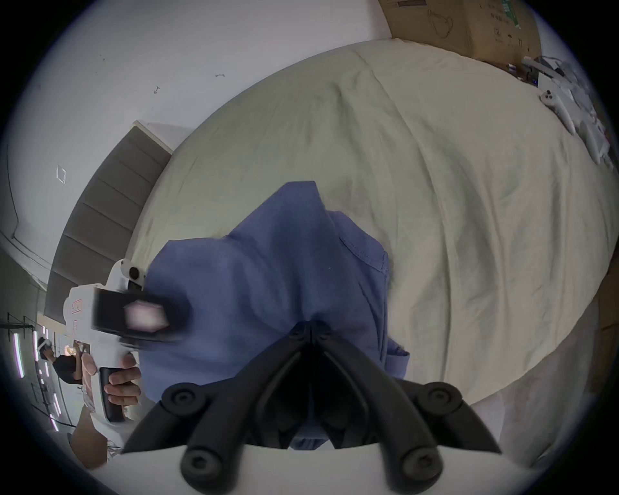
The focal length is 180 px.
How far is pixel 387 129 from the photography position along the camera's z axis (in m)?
0.17

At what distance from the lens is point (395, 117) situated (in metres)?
0.17

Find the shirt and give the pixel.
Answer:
[285,267]

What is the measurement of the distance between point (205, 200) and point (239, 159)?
91mm

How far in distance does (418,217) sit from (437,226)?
0.02 meters

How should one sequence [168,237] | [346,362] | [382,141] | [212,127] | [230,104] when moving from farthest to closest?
[230,104], [212,127], [168,237], [382,141], [346,362]

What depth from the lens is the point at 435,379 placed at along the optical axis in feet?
0.25

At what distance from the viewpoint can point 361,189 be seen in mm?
150

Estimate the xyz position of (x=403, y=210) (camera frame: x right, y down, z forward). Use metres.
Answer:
(0.072, -0.029, 0.127)

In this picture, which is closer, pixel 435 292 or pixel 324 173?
pixel 435 292

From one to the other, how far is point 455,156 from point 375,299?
0.15 metres

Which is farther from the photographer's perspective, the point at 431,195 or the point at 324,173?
the point at 324,173

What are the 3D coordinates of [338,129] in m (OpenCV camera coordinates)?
(0.036, -0.150, 0.199)

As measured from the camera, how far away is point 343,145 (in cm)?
18.2

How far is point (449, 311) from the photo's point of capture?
8.9cm

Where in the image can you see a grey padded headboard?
(100, 217)

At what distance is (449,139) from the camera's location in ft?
0.42

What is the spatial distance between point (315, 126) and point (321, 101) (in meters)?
0.09

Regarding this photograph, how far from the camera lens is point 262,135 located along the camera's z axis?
278 millimetres
